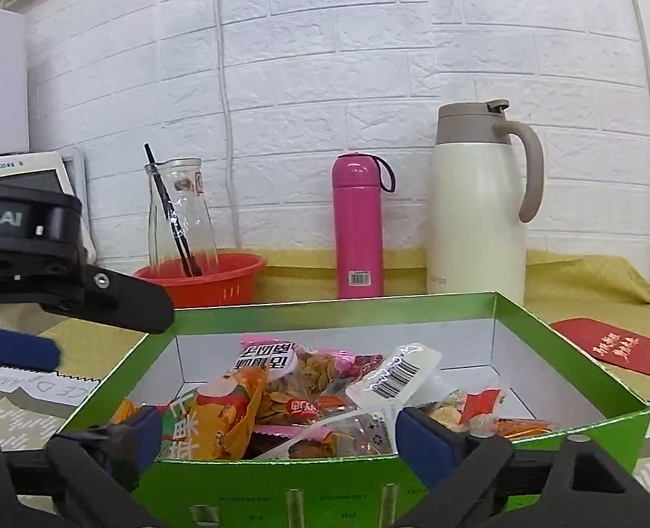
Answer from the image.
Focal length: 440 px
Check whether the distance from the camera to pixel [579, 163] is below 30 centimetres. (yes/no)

no

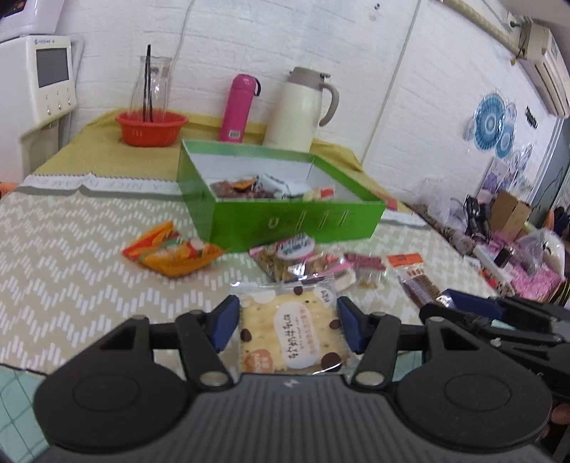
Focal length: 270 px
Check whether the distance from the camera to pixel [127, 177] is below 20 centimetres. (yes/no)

no

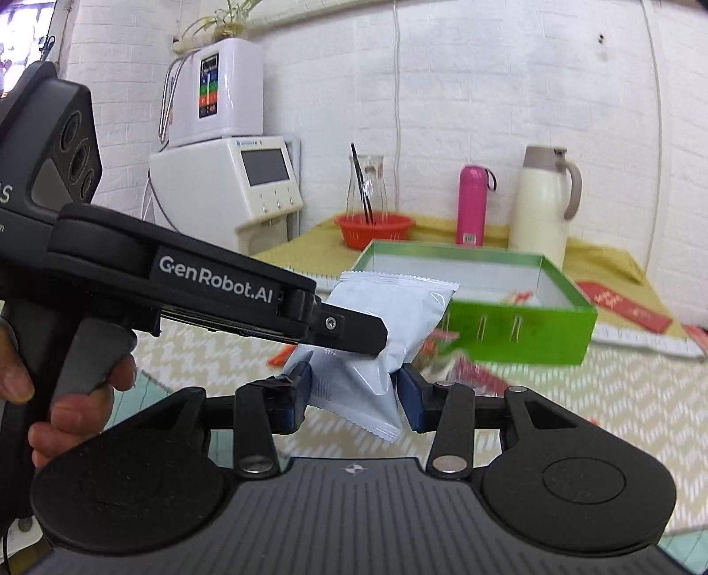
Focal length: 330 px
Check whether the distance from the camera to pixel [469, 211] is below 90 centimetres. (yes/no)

yes

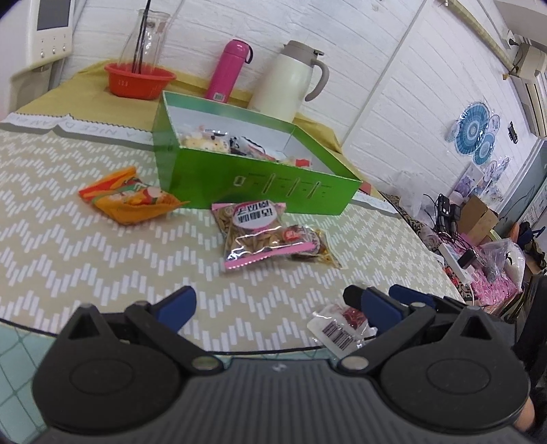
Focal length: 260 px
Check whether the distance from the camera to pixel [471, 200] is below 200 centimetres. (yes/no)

yes

